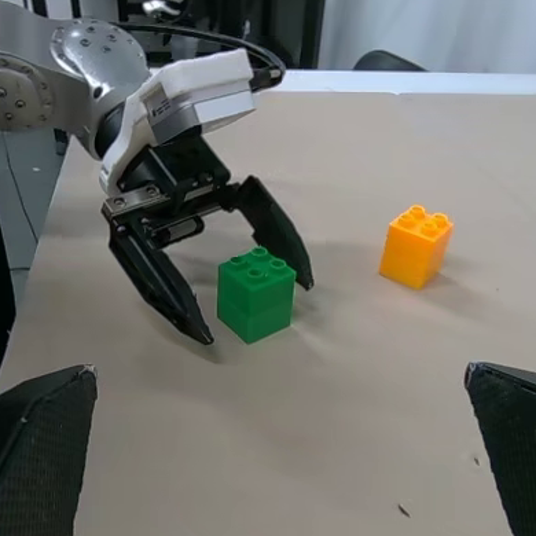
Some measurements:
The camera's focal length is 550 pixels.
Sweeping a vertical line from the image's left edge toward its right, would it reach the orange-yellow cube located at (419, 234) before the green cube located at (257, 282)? no
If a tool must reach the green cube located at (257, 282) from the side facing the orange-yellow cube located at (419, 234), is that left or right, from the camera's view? right
